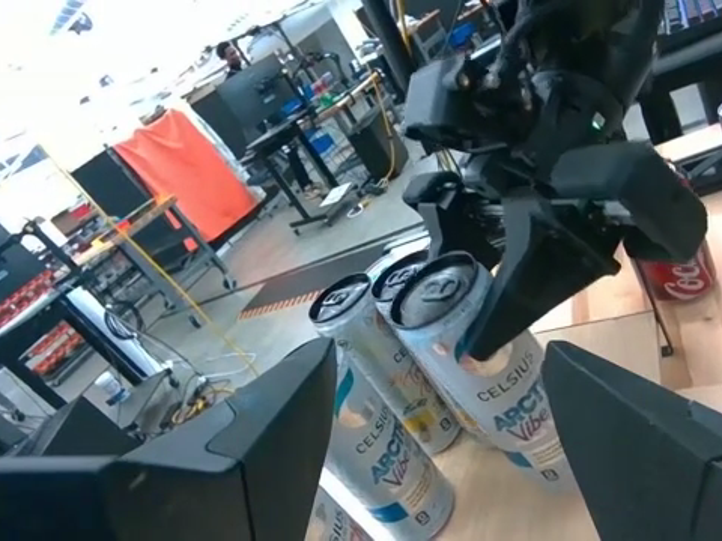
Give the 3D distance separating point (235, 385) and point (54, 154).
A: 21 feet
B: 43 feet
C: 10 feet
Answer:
C: 10 feet
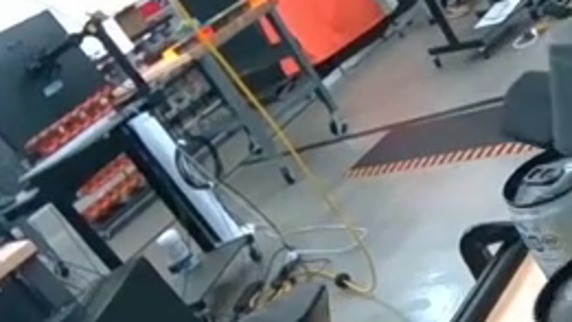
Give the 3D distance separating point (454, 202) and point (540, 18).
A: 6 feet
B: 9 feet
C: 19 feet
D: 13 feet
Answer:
A: 6 feet
